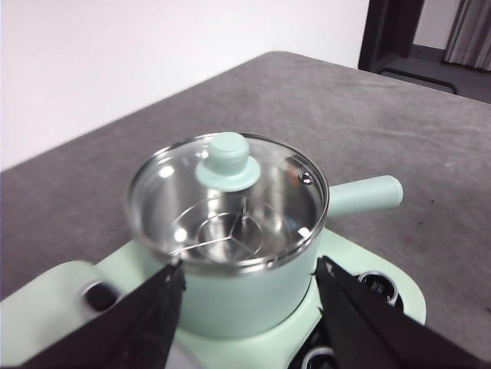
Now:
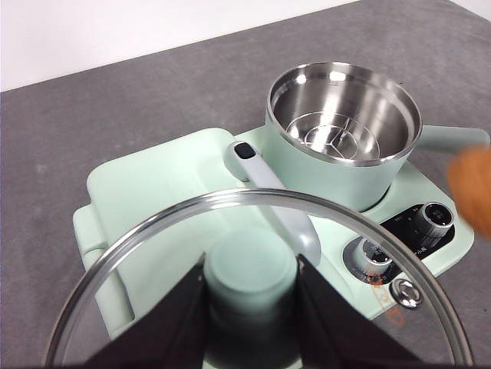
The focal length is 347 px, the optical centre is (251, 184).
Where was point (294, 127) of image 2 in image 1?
[178, 228]
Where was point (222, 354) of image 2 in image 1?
moved
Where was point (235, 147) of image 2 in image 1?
[88, 294]
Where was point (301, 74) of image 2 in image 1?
[168, 162]
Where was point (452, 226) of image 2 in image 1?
[398, 297]
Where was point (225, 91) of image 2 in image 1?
[92, 198]
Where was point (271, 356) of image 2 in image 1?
moved
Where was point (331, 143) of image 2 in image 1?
[229, 235]
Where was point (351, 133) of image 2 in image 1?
[251, 215]
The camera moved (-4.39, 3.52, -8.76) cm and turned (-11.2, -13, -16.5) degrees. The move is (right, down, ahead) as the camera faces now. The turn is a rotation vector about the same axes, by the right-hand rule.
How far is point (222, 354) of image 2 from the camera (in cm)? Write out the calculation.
Same point in image 1: it moved, so can't triangulate
Estimated depth ≈ 10.9 cm
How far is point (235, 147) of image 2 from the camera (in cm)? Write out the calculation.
Same point in image 1: (88, 294)
Lens distortion: small
Corrected for the turn = (88, 294) rotated by (11.2, 13, 16.5) degrees = (166, 184)
Disparity in x = 166 − 235 = -69 px
Pixels from centre = 166 − 251 = -85 px
Depth = (focal length × move right − pixels from centre × move ahead) ÷ disparity = (347 × (-4.39) − (-85) × (-8.76)) ÷ (-69) = (-1523.33 − 744.6) ÷ (-69) = -2267.93 ÷ (-69) = 32.9 cm
